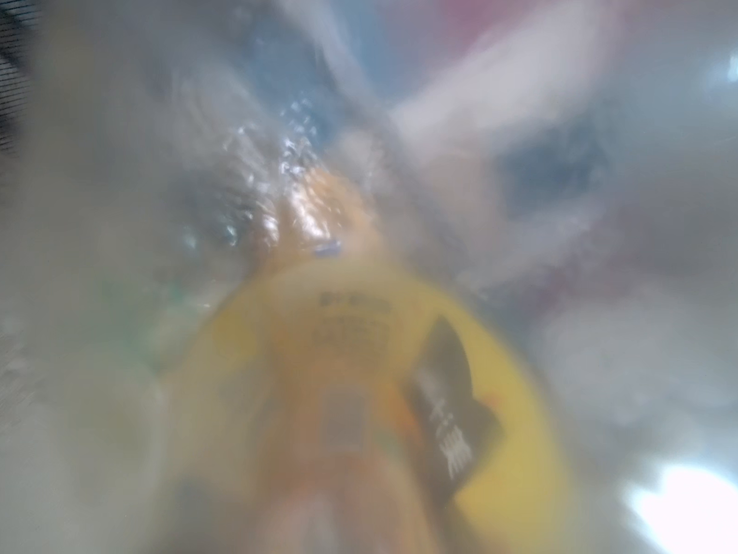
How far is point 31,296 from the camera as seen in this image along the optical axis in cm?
31.0

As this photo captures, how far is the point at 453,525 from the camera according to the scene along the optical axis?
0.209ft

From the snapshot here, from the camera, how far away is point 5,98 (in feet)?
0.956

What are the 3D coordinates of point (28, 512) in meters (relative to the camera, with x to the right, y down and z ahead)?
(-0.313, 0.203, 0.261)

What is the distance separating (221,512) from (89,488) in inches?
5.40

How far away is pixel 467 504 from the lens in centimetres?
39.1

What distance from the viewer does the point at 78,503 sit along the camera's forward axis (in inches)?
11.52

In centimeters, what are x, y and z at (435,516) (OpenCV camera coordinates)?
(1.4, 4.9, 7.2)

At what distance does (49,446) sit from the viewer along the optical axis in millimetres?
287

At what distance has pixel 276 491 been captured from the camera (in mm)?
326

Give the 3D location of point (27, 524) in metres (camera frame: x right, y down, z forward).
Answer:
(-0.310, 0.211, 0.259)

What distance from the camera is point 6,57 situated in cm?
29.5

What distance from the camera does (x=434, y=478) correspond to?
75mm
